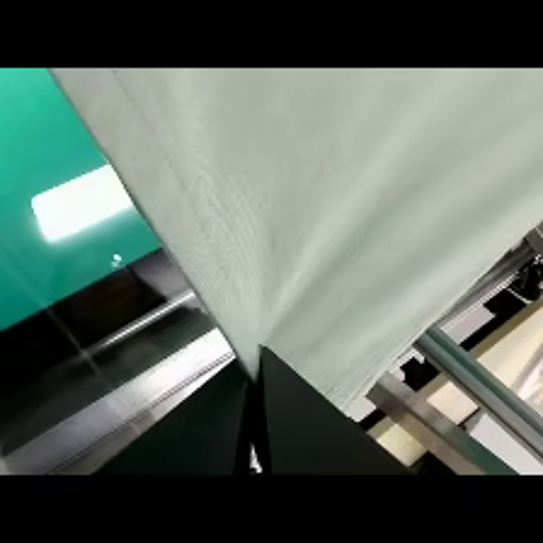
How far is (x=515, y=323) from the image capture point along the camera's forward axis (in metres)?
0.813

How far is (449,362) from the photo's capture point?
0.498m

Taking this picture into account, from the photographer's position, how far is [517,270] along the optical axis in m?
0.698

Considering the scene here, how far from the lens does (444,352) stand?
497 millimetres

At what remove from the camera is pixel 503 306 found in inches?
30.62

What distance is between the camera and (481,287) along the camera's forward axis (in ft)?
2.197

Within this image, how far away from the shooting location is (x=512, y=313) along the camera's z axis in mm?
807

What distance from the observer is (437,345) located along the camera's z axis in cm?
49.8
